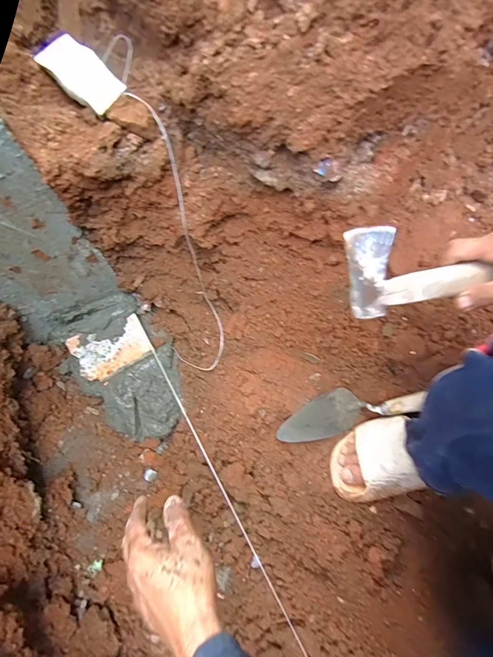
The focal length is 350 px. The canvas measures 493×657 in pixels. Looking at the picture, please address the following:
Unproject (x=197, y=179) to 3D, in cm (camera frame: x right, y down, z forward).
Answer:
(-7.1, -21.9, 51.3)

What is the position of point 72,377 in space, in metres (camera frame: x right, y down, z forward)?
(-0.354, 0.101, 0.711)

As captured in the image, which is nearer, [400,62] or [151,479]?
[400,62]

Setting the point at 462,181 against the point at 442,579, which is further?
the point at 462,181

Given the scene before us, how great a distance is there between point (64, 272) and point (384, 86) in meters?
0.541

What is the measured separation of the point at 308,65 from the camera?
0.393 meters

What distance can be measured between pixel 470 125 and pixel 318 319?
1.561 ft

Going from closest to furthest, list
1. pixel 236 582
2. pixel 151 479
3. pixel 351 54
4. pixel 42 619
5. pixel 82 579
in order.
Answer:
pixel 351 54 < pixel 42 619 < pixel 82 579 < pixel 236 582 < pixel 151 479

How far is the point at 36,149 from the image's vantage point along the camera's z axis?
431 millimetres

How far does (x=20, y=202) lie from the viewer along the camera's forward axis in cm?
45.0

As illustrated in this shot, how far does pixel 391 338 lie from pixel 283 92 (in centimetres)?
42.7

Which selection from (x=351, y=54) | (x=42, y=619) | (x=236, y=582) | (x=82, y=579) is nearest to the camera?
(x=351, y=54)

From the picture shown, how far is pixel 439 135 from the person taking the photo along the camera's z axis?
1.922 feet

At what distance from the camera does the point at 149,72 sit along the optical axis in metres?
0.461

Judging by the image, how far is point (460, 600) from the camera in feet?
1.832

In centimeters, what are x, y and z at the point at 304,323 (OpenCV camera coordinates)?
(10.6, -1.0, 63.5)

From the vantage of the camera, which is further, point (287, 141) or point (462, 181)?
point (462, 181)

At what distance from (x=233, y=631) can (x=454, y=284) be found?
657 mm

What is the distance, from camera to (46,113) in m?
0.462

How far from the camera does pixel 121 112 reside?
449 millimetres

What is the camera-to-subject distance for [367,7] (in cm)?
37.8

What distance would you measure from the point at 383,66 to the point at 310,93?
95 mm

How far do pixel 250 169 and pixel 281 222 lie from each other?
0.098 meters
